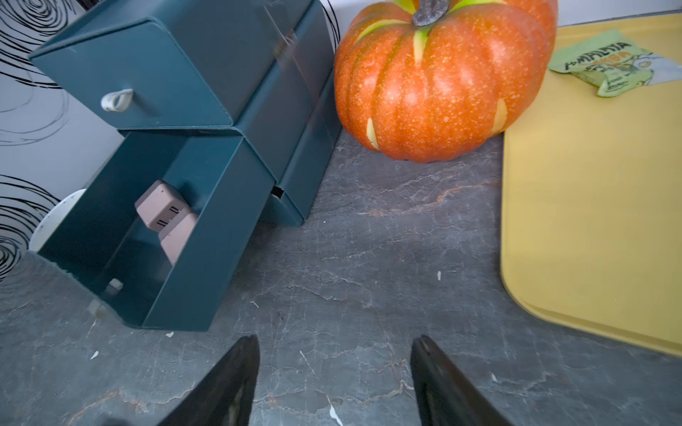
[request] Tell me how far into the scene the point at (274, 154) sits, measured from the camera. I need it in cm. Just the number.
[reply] 23.3
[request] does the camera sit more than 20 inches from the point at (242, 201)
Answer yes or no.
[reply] no
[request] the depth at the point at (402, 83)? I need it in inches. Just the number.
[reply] 8.6
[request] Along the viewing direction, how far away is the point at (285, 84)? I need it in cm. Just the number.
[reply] 23.6
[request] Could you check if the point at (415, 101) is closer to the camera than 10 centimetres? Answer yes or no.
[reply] no
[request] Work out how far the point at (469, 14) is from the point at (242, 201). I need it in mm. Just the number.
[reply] 247
